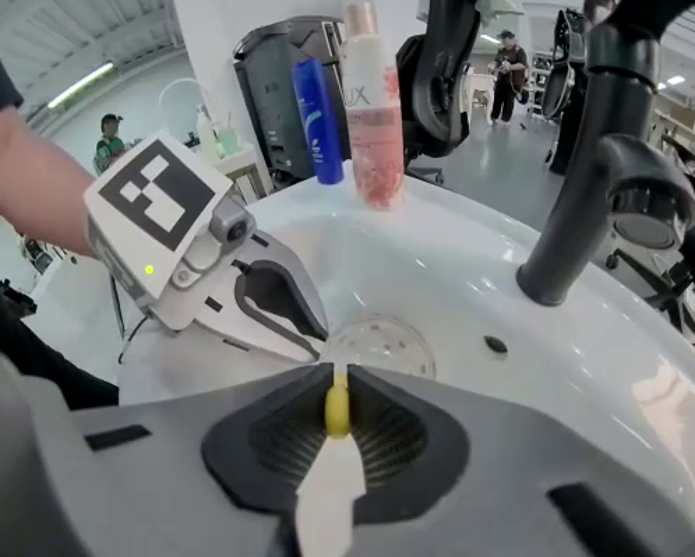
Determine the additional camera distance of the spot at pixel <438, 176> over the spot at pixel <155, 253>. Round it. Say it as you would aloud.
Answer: one hundred fourteen centimetres
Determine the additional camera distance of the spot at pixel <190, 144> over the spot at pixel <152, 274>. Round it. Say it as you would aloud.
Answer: one hundred seventy centimetres
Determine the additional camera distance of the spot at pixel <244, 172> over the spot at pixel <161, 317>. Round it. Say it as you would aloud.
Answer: fifty-two centimetres
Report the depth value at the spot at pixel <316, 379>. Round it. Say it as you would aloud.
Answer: ten centimetres
